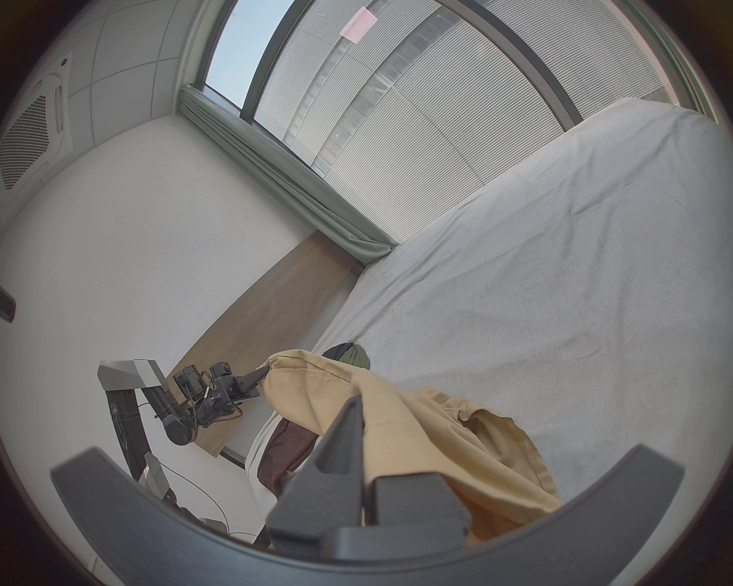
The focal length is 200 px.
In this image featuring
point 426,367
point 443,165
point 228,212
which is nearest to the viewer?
point 426,367

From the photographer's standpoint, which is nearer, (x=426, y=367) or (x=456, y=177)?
(x=426, y=367)

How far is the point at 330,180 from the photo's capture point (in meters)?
1.29

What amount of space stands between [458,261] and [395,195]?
2.803ft

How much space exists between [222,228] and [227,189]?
36.7cm

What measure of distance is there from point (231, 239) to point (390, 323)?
1.11m

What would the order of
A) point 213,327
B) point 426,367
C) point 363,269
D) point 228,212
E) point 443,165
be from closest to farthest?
point 426,367 → point 213,327 → point 443,165 → point 228,212 → point 363,269

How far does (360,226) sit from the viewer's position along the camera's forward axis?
4.249 feet

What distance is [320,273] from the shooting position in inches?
51.32

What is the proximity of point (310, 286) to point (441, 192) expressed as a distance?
3.278ft

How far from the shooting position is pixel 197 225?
95.4cm

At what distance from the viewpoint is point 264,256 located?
116.1cm

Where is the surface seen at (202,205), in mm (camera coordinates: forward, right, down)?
(1004, -1079, -580)

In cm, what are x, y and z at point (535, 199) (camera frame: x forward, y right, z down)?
(42.0, 48.2, -26.8)

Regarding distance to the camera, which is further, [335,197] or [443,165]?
[335,197]

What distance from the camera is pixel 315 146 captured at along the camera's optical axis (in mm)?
1155

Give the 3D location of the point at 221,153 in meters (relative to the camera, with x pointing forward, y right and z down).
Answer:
(1.197, -1.197, -1.167)

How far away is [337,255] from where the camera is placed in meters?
1.45

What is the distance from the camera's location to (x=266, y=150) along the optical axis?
1089mm

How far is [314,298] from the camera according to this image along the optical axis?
1.21 meters

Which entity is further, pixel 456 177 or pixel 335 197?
pixel 335 197

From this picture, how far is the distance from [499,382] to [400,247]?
107.3 centimetres

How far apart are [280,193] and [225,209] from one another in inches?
15.94
